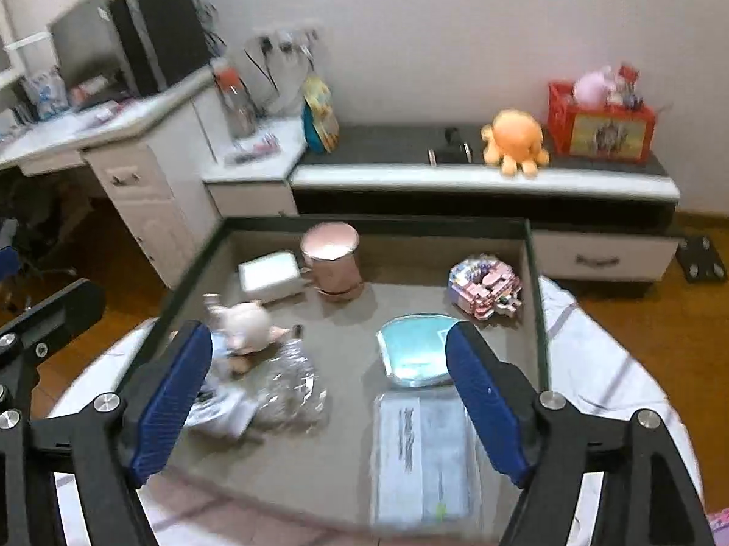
Query: Rotate the picture 90 degrees anticlockwise: which edge, bottom or top, is the orange plush octopus now closer to?
Result: Top
Query: Once the image is turned upside down by a half-turn rotation, is the crinkled silver wrapper on the right or left of the colourful block toy?
Result: Right
Query: Would pulling the colourful block toy toward the crinkled silver wrapper mean dragging it to the left in the image?
Result: Yes
Query: Would a block dropped immediately to the image-left of the white charger block @ (270, 277) crowd the space between the white charger block @ (270, 277) and the orange plush octopus?
Result: No
